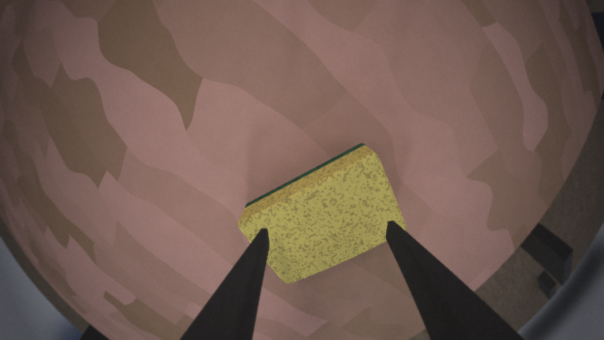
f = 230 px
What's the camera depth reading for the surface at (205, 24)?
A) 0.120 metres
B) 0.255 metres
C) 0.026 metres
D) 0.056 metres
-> A
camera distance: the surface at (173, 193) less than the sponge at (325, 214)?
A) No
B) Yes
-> A
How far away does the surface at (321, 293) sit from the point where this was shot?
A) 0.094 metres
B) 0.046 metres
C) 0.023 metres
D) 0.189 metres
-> D
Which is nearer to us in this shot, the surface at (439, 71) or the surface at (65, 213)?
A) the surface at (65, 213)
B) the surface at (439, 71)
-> B
